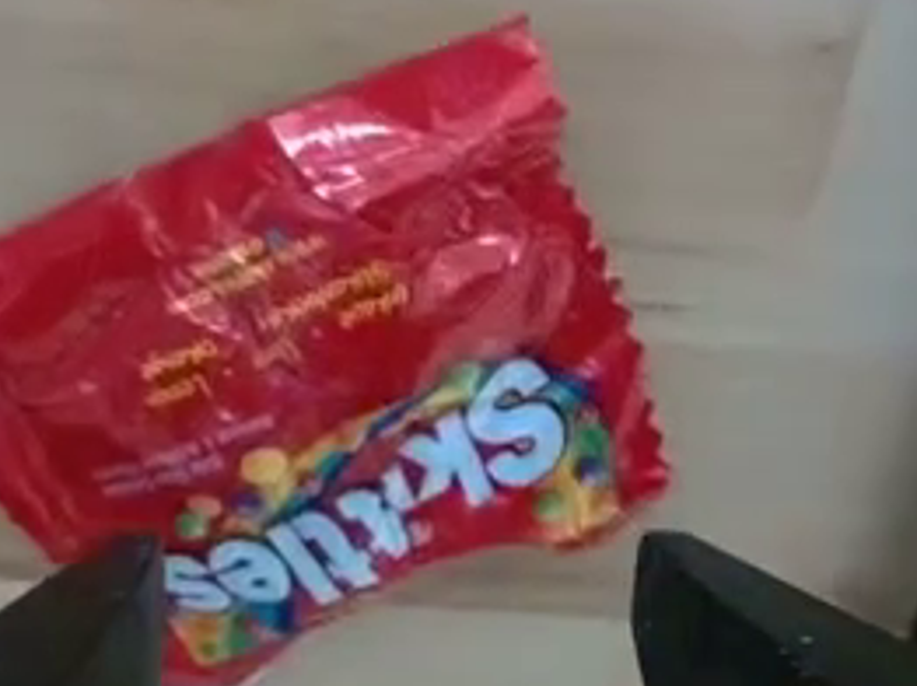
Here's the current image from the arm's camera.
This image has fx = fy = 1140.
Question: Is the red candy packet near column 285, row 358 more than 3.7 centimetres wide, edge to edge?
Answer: Yes

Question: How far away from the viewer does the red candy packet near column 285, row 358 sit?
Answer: 13.1 centimetres

